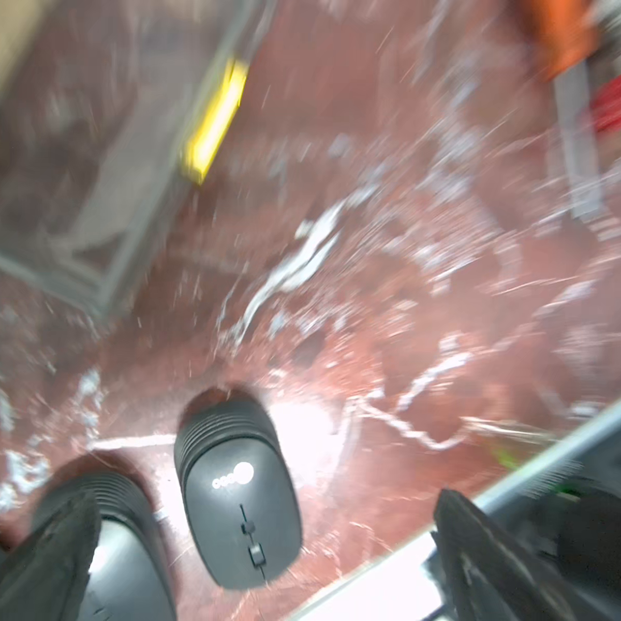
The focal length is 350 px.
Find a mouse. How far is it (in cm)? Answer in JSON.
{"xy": [237, 488], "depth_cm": 18.2}
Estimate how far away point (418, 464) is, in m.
0.228
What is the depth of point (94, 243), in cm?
19.7
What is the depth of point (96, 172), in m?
0.198
